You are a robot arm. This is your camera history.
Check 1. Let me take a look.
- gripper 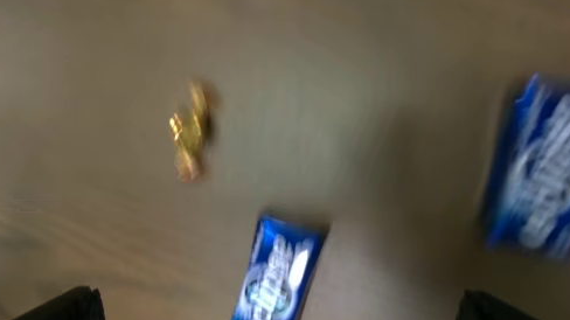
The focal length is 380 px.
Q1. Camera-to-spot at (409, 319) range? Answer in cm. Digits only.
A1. 21.3

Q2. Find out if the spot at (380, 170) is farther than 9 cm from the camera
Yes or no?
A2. Yes.

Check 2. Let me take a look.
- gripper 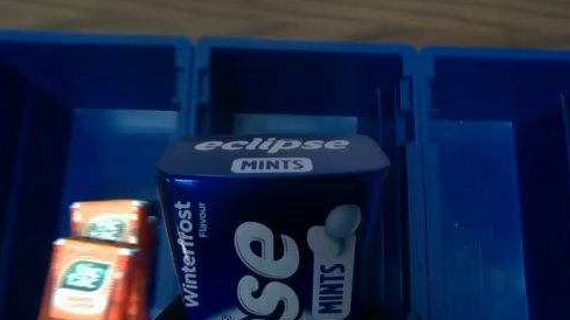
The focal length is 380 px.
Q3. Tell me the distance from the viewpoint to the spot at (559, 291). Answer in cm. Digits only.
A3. 20.2

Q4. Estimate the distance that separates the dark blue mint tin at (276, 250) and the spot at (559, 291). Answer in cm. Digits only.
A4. 21.5

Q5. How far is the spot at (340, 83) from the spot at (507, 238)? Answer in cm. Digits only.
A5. 14.5

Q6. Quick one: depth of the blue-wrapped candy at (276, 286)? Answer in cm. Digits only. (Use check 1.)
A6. 20.0

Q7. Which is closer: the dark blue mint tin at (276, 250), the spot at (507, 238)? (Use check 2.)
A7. dark blue mint tin at (276, 250)

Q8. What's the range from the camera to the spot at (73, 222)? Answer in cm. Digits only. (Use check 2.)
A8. 19.8

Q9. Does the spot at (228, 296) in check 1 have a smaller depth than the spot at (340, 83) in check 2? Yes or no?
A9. No.

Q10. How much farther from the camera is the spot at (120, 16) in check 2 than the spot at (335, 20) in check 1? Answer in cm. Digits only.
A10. 4.2

